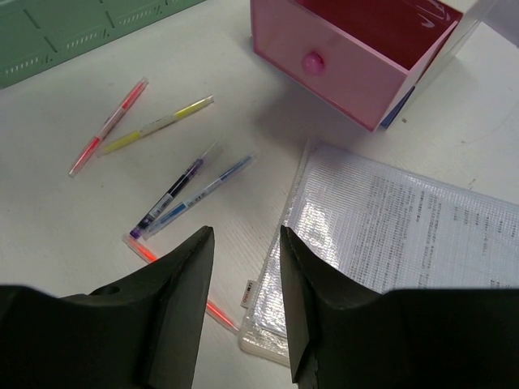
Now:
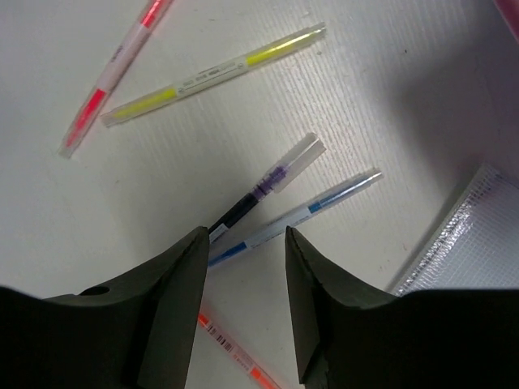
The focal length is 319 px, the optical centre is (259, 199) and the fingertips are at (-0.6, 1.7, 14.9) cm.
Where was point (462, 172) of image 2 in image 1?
[300, 145]
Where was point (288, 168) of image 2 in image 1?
[203, 158]
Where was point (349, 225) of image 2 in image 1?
[246, 185]
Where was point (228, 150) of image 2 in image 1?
[168, 158]
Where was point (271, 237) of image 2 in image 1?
[199, 198]
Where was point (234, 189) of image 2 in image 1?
[174, 175]
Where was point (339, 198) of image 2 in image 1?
[237, 170]
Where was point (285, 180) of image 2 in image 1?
[203, 165]
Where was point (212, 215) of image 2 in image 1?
[161, 191]
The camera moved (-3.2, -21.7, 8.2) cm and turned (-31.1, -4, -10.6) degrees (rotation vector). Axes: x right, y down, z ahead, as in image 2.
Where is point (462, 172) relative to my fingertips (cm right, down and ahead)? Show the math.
Same point in image 1: (300, 145)
Lens distortion: small
Without the rotation = (300, 145) rotated by (31.1, 4, 10.6) degrees = (371, -62)
Disparity in y = -62 − 172 = -234 px
Pixels from centre = -62 − 199 = -261 px
Depth = (focal length × move down − pixels from centre × move ahead) ÷ disparity = (319 × (-21.7) − (-261) × 8.2) ÷ (-234) = (-6922.3 − (-2140.2)) ÷ (-234) = -4782.1 ÷ (-234) = 20.4 cm
Right of the camera ≈ 13.2 cm
Down from the camera ≈ -1.8 cm
From the fingertips = (right, down, depth) − fingertips = (13.2, -1.8, 20.4) − (-0.6, 1.7, 14.9) = (13.8, -3.5, 5.5) cm
Between the fingers? no
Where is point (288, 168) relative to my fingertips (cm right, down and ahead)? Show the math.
Same point in image 1: (203, 158)
Lens distortion: small
Without the rotation = (203, 158) rotated by (31.1, 4, 10.6) degrees = (244, -63)
Disparity in y = -63 − 168 = -231 px
Pixels from centre = -63 − 199 = -262 px
Depth = (focal length × move down − pixels from centre × move ahead) ÷ disparity = (319 × (-21.7) − (-262) × 8.2) ÷ (-231) = (-6922.3 − (-2148.4)) ÷ (-231) = -4773.9 ÷ (-231) = 20.7 cm
Right of the camera = (x − centre x) × depth ÷ focal length = (288 − 259) × 20.7 ÷ 319 = 1.9 cm
Down from the camera = (y − centre y) × depth ÷ focal length = (168 − 199) × 20.7 ÷ 319 = -2.0 cm
From the fingertips = (right, down, depth) − fingertips = (1.9, -2.0, 20.7) − (-0.6, 1.7, 14.9) = (2.5, -3.7, 5.8) cm
Between the fingers? no
